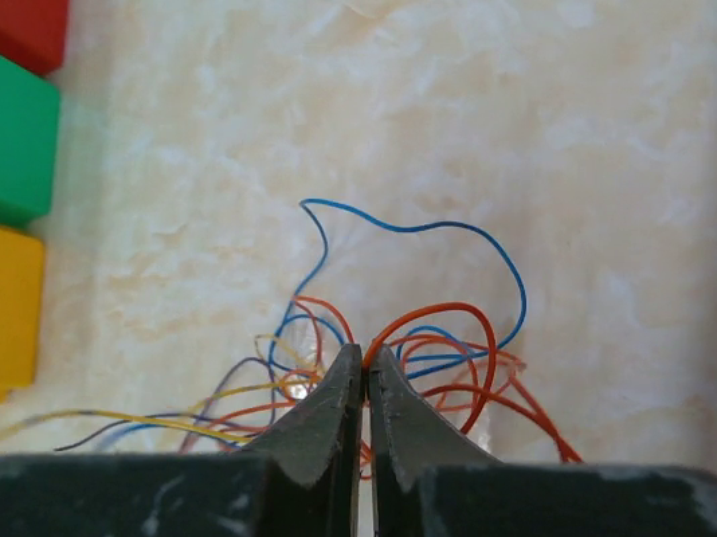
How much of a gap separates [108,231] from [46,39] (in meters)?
0.17

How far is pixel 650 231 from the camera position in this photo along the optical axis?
8.83 inches

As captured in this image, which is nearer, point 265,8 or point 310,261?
point 310,261

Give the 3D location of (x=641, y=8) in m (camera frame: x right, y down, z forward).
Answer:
(0.136, -0.125, 0.248)

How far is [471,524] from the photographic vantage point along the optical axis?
0.03m

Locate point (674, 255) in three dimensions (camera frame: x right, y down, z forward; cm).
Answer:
(13.5, -0.6, 21.8)

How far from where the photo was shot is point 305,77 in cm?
32.0

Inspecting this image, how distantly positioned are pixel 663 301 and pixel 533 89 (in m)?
0.12

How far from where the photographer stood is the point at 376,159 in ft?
0.94

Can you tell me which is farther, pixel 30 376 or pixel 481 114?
pixel 30 376

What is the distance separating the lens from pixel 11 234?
353 mm

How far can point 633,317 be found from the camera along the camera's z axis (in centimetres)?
22.0

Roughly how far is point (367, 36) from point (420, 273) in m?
0.15

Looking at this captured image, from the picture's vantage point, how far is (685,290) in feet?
0.70

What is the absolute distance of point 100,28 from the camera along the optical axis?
41.0 centimetres

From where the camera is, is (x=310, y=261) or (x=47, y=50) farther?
(x=47, y=50)

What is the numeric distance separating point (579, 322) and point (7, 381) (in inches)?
13.41
